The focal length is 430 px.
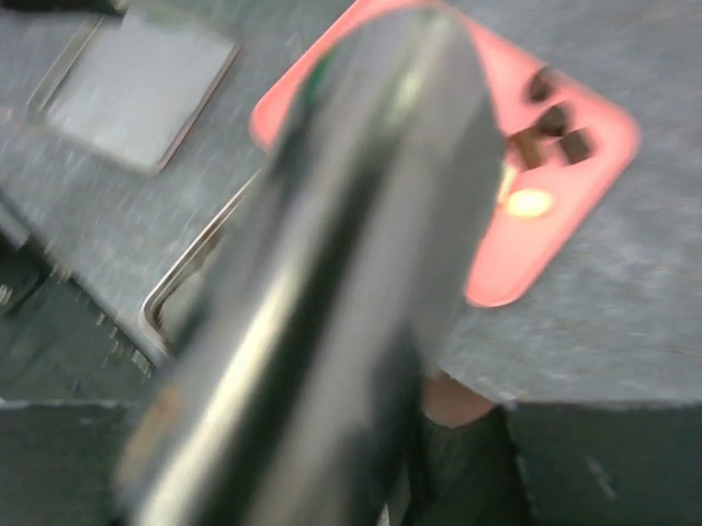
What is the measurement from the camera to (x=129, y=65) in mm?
470

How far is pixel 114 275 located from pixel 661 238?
49.4cm

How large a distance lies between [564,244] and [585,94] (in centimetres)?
14.4

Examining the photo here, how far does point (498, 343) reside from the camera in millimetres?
354

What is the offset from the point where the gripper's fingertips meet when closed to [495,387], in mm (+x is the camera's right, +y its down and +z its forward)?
(120, 79, 196)

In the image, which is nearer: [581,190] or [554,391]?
[554,391]

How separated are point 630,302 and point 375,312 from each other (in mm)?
354

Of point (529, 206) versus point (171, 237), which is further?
point (171, 237)

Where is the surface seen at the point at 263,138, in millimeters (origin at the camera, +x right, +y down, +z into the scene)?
(-84, -123, 420)

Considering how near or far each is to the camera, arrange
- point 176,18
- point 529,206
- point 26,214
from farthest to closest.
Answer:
point 176,18
point 26,214
point 529,206

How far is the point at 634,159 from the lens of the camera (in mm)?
377

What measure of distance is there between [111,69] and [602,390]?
0.58 meters

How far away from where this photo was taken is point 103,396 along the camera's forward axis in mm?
380

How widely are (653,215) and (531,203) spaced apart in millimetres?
106

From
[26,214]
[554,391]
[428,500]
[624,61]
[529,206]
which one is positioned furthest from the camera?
[26,214]

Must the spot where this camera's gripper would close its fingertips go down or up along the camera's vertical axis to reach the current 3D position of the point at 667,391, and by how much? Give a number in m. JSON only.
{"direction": "down", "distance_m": 0.079}

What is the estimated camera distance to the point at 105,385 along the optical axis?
38.2 centimetres

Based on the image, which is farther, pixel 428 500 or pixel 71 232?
pixel 71 232

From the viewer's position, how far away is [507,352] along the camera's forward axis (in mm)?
351

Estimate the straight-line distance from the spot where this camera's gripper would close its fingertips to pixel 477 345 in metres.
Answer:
0.24

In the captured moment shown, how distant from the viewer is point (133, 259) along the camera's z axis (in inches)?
16.23

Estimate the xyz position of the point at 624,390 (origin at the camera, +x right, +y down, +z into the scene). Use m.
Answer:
(0.217, 0.100, 0.334)

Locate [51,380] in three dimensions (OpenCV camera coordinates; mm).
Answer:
(-272, 107, 387)

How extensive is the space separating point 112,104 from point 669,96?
55.5cm

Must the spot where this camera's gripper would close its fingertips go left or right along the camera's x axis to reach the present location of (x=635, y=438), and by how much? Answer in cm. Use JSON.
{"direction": "right", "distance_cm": 2.4}

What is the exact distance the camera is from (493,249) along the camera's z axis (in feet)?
1.21

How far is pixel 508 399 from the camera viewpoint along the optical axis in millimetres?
342
